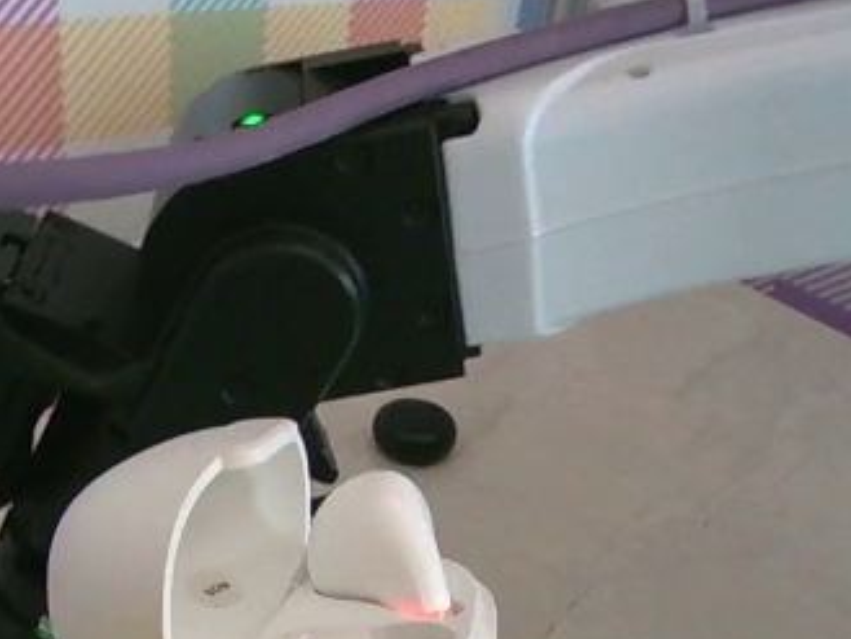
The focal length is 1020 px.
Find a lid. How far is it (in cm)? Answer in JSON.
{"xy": [236, 549], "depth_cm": 10.5}
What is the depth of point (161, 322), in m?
0.205
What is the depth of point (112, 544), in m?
0.081
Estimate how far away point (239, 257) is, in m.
0.187
